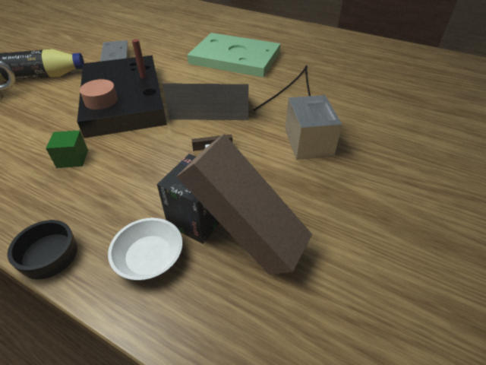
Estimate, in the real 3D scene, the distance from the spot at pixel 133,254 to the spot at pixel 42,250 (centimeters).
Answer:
10.6
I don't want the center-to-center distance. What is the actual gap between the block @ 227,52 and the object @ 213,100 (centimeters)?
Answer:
7.4
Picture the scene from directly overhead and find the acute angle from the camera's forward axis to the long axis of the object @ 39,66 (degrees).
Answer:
79
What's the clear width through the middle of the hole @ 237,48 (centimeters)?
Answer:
3.9
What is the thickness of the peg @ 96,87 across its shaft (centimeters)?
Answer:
5.2
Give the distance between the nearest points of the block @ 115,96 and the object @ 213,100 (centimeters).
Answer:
0.6
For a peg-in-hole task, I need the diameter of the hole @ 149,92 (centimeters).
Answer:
2.3
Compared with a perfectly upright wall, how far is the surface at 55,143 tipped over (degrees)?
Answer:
90
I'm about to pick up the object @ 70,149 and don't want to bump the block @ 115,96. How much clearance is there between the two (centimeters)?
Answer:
3.0
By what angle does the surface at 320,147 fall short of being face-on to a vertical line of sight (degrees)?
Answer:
90
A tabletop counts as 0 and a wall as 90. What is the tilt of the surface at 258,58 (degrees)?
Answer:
0
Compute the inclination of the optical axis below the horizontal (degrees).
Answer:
45
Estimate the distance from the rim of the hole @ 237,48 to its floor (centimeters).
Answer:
0.5
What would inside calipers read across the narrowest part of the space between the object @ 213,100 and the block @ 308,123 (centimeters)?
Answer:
6.5
